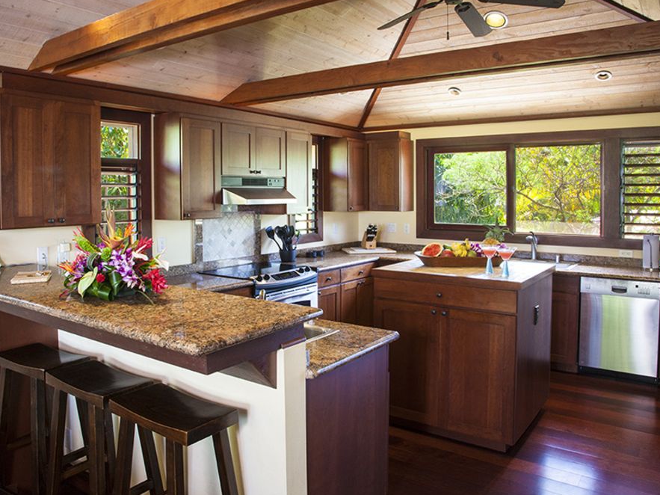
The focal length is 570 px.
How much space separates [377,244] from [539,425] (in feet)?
10.4

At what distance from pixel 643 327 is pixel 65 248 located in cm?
438

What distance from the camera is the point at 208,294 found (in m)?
2.45

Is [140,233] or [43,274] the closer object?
[43,274]

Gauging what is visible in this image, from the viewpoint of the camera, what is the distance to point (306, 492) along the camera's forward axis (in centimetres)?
211

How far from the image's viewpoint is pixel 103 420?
2276 mm

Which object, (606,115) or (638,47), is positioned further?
(606,115)

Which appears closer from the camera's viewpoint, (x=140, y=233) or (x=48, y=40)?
(x=48, y=40)

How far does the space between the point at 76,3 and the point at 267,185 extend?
2168mm

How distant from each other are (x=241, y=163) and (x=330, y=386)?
9.18 ft

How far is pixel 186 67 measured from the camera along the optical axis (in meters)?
3.98

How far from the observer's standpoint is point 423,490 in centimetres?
305

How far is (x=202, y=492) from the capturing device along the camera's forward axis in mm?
2361

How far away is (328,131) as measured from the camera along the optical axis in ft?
19.0

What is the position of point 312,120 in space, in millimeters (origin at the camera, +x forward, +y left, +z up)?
(5619, 169, 1237)

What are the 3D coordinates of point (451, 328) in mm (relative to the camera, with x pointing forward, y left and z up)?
(3618, -765, -510)

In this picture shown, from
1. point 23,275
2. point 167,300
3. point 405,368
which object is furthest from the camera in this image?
point 405,368

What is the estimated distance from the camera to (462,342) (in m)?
3.58

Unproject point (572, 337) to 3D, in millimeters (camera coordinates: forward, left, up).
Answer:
(4967, -2089, -775)

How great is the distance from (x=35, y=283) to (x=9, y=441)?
0.85 metres

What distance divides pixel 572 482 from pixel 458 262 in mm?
1491

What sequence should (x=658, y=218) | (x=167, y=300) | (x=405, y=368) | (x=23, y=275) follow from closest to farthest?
(x=167, y=300) → (x=23, y=275) → (x=405, y=368) → (x=658, y=218)

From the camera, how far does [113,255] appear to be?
2276mm
